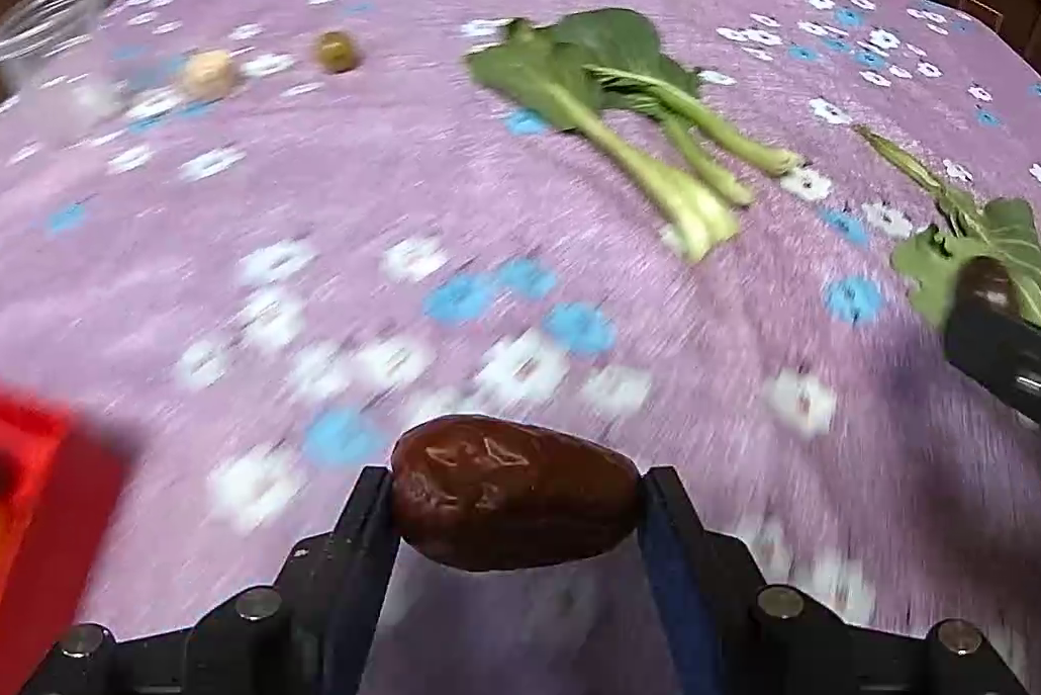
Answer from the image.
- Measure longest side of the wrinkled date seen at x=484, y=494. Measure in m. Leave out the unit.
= 0.05
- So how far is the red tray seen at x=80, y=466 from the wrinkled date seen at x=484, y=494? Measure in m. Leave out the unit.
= 0.12
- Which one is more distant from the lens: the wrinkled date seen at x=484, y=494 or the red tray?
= red tray
